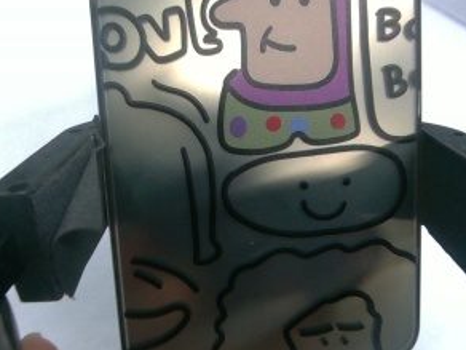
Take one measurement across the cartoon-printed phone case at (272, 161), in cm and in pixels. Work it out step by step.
True span: about 7.3 cm
Endpoints: (107, 161), (415, 161)
Span in the image = 415 - 107 = 308 px
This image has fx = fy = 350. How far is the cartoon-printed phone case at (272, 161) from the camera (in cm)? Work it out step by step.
Distance from the camera = focal length * true span / span in the image = 350 * 7.3 / 308 = 8.3 cm
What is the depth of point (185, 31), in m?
0.075
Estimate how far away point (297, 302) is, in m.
0.084
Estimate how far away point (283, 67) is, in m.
0.079
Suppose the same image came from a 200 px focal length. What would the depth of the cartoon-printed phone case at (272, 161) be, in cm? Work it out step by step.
Distance from the camera = focal length * true span / span in the image = 200 * 7.3 / 308 = 4.7 cm
